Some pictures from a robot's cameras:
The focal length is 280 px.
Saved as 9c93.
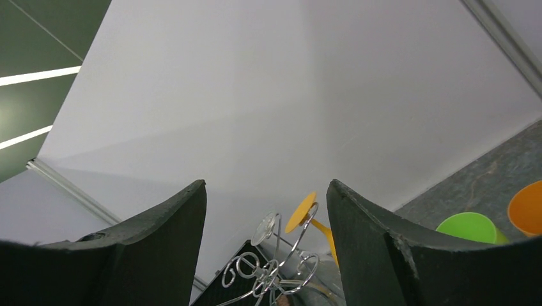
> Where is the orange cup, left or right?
Right.
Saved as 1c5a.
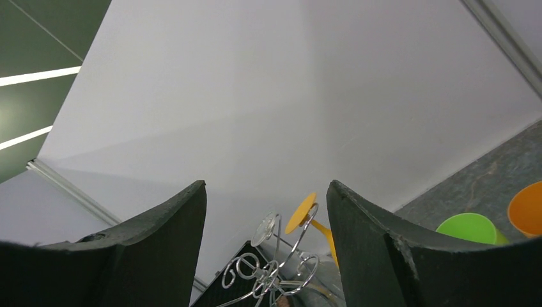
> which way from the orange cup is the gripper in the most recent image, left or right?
Left.
